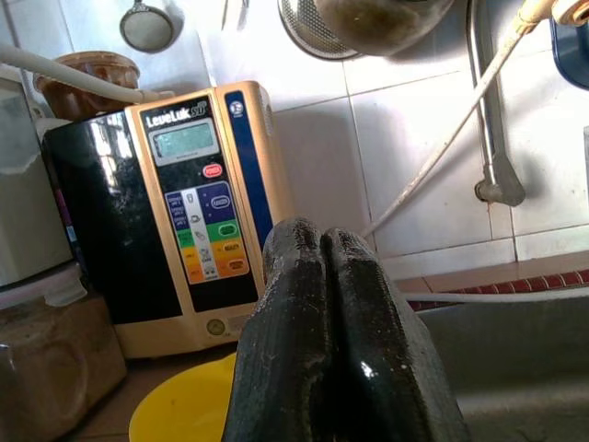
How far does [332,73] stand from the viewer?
19.92 inches

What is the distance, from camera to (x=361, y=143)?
51.1 cm

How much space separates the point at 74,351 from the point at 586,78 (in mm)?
649

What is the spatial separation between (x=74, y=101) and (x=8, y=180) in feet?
0.359

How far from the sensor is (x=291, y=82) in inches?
20.15

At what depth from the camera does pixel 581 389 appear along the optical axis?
17.16 inches

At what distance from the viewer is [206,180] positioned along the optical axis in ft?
1.211

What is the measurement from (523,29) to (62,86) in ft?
1.504

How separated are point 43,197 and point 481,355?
1.707 ft

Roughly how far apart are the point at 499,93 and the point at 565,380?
366mm

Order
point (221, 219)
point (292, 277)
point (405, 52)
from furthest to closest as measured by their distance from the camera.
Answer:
point (405, 52) → point (221, 219) → point (292, 277)

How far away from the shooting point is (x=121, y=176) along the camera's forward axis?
0.376 metres

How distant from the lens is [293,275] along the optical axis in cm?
6.8

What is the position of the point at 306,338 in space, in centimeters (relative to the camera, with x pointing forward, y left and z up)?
(5.7, -0.2, -1.8)

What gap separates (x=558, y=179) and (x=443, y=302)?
23.5cm

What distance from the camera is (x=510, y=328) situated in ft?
1.427

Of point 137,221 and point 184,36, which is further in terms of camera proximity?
point 184,36

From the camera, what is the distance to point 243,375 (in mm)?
56

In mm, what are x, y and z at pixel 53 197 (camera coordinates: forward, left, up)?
(387, 253, 25)

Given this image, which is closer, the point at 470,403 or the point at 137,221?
the point at 137,221

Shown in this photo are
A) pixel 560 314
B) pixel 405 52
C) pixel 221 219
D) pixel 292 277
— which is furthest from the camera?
pixel 405 52

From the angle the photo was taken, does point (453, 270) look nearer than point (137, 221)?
No

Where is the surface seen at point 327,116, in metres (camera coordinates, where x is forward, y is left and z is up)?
(0.512, -0.044, 0.145)
